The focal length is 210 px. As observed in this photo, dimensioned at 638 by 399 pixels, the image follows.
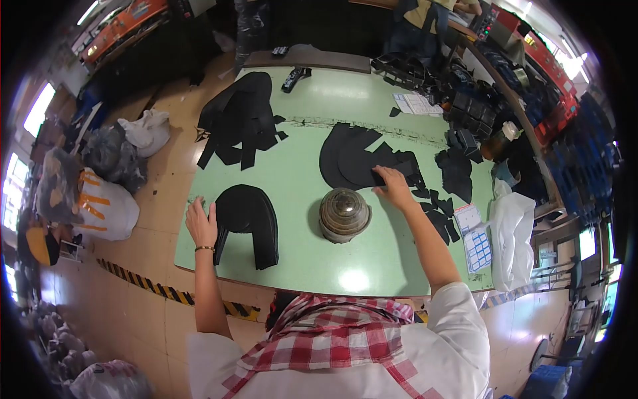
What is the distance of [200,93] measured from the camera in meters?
1.663

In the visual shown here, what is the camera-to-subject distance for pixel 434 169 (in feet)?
1.927

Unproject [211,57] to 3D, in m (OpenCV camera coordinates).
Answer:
(-1.199, -1.837, 1.680)

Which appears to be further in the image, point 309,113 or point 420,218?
point 309,113

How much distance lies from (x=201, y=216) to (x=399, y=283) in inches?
21.16

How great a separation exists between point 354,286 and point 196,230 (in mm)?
418

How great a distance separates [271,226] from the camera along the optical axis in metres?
0.515

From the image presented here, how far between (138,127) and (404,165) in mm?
1902

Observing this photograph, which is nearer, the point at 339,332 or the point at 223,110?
the point at 339,332

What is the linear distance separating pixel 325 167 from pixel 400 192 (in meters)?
0.228

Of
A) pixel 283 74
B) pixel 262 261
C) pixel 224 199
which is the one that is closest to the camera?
pixel 262 261

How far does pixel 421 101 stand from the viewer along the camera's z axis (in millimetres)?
673

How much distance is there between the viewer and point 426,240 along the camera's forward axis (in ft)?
1.274

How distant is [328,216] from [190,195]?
457mm

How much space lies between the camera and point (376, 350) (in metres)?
0.213

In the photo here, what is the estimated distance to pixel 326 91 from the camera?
0.698 metres

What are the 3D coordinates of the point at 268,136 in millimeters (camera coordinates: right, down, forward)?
(-145, -251, 630)

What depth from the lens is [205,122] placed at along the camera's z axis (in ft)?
2.073

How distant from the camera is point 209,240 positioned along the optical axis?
440 millimetres

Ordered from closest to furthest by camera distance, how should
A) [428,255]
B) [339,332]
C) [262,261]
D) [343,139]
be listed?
[339,332]
[428,255]
[262,261]
[343,139]

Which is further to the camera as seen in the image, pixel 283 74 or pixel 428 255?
pixel 283 74

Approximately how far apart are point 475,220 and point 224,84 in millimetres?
2385

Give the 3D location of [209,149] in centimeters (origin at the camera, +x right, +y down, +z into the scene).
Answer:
(-34.8, -21.3, 61.0)
